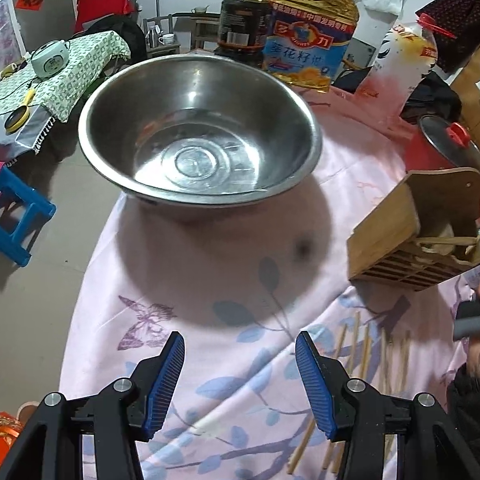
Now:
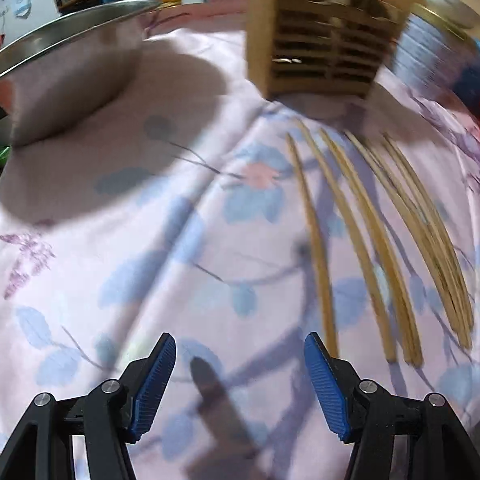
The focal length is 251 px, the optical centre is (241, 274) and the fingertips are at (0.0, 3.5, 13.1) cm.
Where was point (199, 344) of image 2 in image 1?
[242, 430]
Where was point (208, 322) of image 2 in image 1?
[250, 422]
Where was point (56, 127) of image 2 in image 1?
[186, 220]
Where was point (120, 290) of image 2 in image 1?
[212, 391]
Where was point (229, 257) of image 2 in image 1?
[276, 395]
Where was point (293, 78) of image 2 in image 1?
[373, 276]
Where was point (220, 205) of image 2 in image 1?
[284, 363]
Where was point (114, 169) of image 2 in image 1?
[228, 299]
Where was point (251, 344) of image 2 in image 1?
[265, 438]
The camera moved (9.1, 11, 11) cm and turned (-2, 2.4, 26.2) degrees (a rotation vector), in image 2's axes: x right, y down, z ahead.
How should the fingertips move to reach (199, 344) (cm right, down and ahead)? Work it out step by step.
Same point in image 1: (242, 430)
Lens distortion: too large to triangulate
Depth by eye ≈ 13.8 cm
Right of the camera ≈ -2.4 cm
Down from the camera ≈ 4.0 cm
Offset = (right, down, depth) - fingertips = (-2.4, 4.0, 13.8) - (0.0, 3.5, 13.1) = (-2.4, 0.5, 0.7) cm
Between the fingers? maybe
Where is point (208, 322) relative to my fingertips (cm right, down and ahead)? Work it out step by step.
Same point in image 1: (250, 422)
Lens distortion: too large to triangulate
Depth by eye ≈ 14.2 cm
Right of the camera = (x - centre x) * depth / focal length = (208 - 241) * 14.2 / 251 = -1.9 cm
Down from the camera = (y - centre y) * depth / focal length = (322 - 274) * 14.2 / 251 = 2.7 cm
Offset = (right, down, depth) - fingertips = (-1.9, 2.7, 14.2) - (0.0, 3.5, 13.1) = (-1.9, -0.8, 1.1) cm
Between the fingers? maybe
